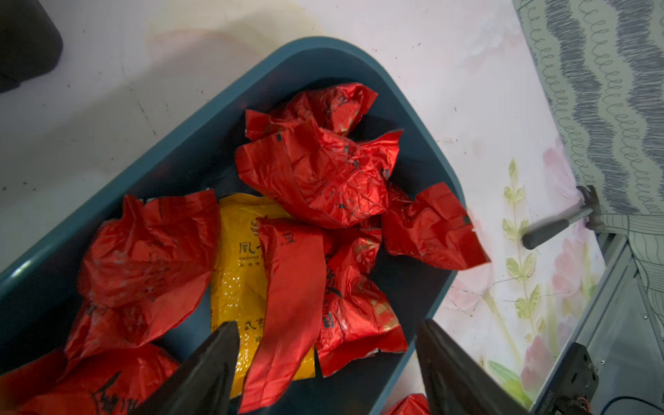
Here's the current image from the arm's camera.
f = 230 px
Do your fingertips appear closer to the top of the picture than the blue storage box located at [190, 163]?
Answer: no
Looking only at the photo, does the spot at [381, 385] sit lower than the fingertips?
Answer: yes
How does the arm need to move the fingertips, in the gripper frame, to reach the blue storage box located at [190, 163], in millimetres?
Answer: left by 68 millimeters, up by 52 millimeters and forward by 48 millimeters
